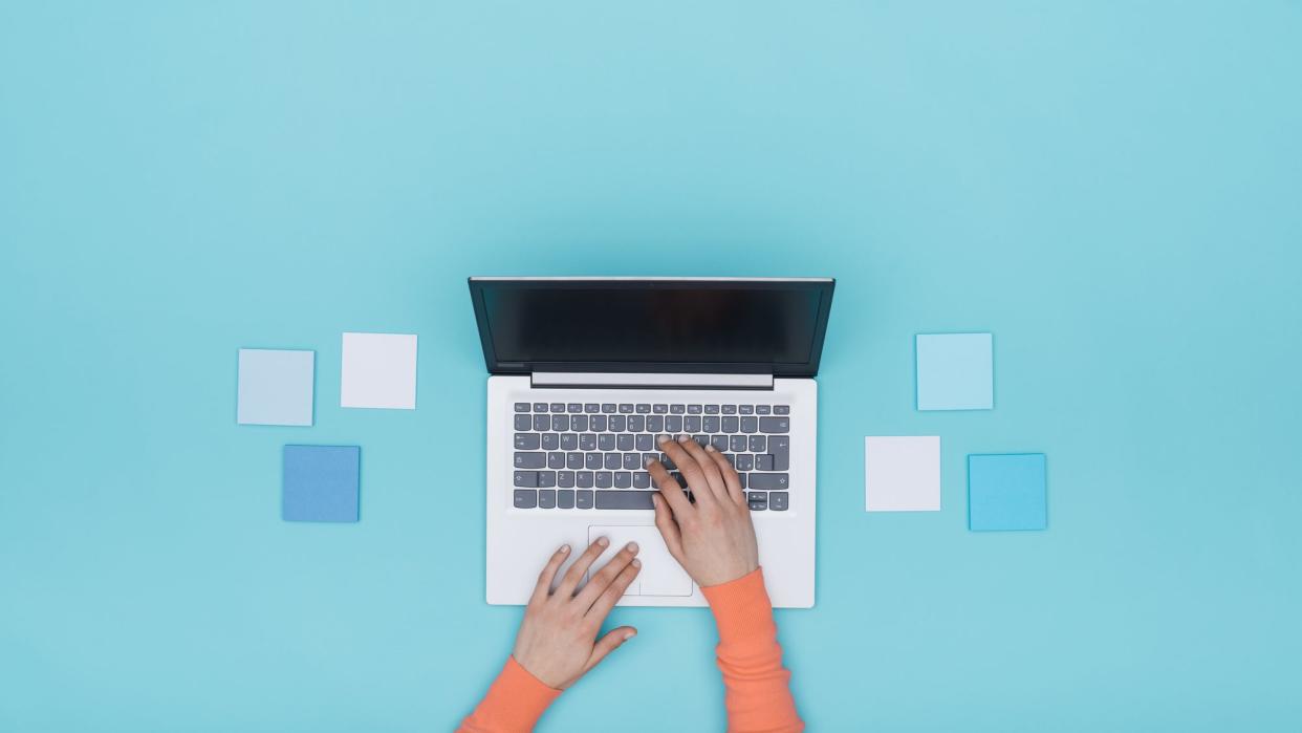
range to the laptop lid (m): 0.73
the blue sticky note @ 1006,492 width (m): 0.08
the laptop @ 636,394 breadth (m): 0.32
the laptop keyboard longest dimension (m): 0.27
